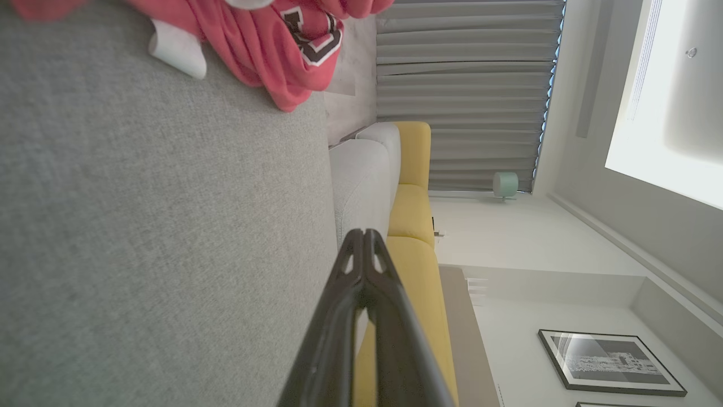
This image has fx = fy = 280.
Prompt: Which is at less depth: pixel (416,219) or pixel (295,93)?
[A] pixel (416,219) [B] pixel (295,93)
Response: [B] pixel (295,93)

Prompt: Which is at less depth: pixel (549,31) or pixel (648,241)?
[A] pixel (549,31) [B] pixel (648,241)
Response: [B] pixel (648,241)

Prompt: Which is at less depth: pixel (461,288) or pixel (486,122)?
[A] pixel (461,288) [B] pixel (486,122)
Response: [A] pixel (461,288)

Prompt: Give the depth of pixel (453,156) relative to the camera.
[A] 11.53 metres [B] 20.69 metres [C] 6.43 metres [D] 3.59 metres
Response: [D] 3.59 metres

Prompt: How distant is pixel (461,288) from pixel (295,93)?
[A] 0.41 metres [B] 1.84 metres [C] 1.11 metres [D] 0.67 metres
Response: [B] 1.84 metres

